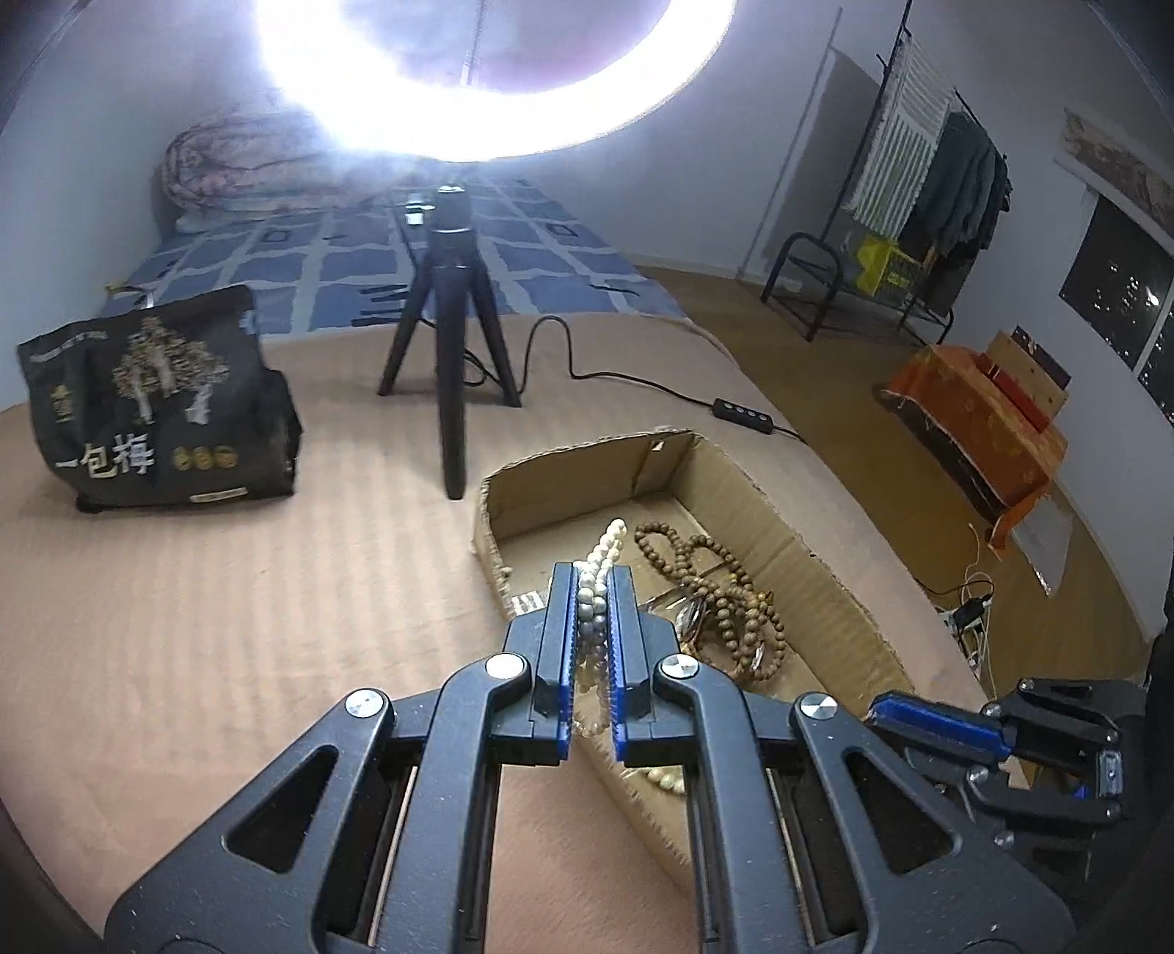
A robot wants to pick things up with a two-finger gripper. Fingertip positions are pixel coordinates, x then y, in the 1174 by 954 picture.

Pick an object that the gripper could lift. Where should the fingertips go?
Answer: [[705, 406], [777, 431]]

